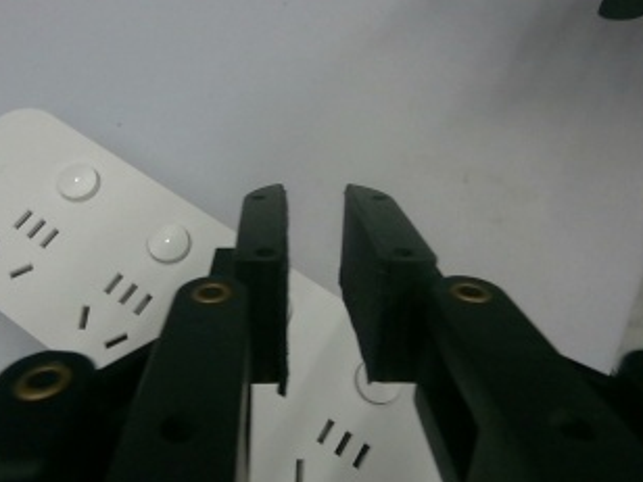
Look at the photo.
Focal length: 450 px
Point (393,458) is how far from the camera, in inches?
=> 5.5 in
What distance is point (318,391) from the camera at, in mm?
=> 145 mm
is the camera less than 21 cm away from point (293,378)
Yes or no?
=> yes
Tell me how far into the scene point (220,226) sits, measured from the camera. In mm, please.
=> 162 mm
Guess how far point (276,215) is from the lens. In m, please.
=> 0.100 m
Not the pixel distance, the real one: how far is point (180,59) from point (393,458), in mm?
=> 203 mm
